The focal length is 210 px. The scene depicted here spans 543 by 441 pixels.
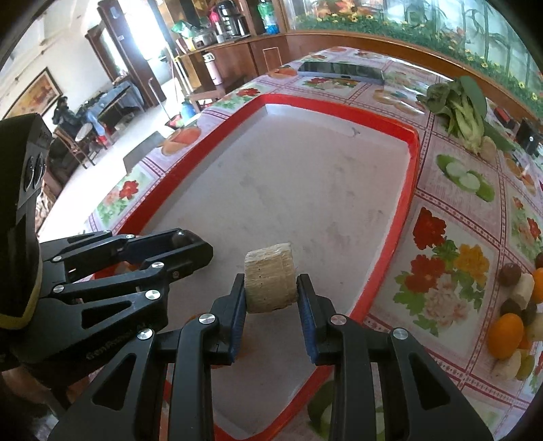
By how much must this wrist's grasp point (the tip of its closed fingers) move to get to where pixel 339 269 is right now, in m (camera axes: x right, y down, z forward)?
(0.046, -0.006, 0.007)

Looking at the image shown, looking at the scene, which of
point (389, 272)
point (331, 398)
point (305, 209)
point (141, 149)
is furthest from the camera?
point (141, 149)

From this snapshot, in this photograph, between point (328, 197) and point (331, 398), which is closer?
point (331, 398)

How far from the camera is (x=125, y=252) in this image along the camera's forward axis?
4.77 inches

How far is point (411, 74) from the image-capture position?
279mm

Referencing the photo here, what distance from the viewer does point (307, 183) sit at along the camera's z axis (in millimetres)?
179

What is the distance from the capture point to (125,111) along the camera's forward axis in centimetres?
274.7

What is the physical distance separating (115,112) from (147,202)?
4.099 metres

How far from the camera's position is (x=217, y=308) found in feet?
0.284

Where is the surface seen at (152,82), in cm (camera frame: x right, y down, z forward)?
(-192.2, -233.6, 237.6)

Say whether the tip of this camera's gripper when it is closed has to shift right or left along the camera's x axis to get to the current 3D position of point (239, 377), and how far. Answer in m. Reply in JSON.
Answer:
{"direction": "left", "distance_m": 0.022}

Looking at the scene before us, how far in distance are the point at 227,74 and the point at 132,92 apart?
8.891 ft

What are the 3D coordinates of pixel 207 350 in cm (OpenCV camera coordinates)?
(-2.3, 4.6, 6.4)

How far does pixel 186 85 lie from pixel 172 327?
7.233 ft

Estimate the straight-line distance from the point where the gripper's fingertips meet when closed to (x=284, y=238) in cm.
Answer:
3.9

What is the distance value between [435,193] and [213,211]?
20.9 centimetres

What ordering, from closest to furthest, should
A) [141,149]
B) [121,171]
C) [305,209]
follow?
[305,209] < [141,149] < [121,171]

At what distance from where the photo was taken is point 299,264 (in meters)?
0.144

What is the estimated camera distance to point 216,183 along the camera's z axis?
20.3 cm

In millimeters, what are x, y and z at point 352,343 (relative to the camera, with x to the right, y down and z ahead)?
(30, 42, 62)

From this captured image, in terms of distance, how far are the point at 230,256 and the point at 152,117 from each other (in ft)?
10.880

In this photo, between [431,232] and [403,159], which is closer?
[431,232]

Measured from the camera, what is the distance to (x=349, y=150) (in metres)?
0.191

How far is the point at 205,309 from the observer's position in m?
0.139

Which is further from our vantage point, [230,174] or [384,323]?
[230,174]

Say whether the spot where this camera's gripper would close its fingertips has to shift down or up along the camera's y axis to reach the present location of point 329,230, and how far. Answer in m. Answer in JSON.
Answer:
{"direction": "up", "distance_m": 0.033}

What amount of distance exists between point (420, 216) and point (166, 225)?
0.234 metres
